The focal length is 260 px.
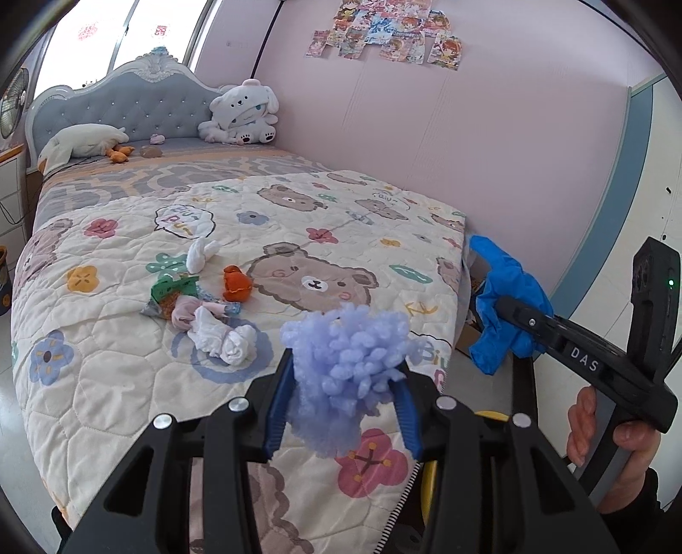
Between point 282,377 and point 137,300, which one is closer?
point 282,377

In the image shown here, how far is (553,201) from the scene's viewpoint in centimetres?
112.2

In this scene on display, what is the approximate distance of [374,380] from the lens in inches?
3.59

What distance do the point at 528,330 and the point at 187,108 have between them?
237.7cm

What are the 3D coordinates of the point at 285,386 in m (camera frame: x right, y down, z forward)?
(-0.020, 0.034, 0.088)

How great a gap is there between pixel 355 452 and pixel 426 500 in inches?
4.44

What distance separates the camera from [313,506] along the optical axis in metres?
0.169

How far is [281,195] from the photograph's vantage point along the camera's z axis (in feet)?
2.708

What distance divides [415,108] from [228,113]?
1421 mm

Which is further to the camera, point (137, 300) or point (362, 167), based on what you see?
point (362, 167)

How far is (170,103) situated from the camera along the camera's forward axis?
4.240 ft

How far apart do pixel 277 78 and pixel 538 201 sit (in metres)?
2.290

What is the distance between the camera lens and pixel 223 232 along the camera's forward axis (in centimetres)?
50.5

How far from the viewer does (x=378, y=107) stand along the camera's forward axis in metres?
1.475

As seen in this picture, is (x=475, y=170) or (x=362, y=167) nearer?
(x=475, y=170)

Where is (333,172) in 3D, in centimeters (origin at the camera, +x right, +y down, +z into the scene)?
(-5.0, -71.7, 149.1)

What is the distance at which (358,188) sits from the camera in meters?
1.311

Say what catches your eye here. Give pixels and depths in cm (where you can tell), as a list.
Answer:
- bear-print quilt (128,375): 19.1 cm
- bed (107,384)
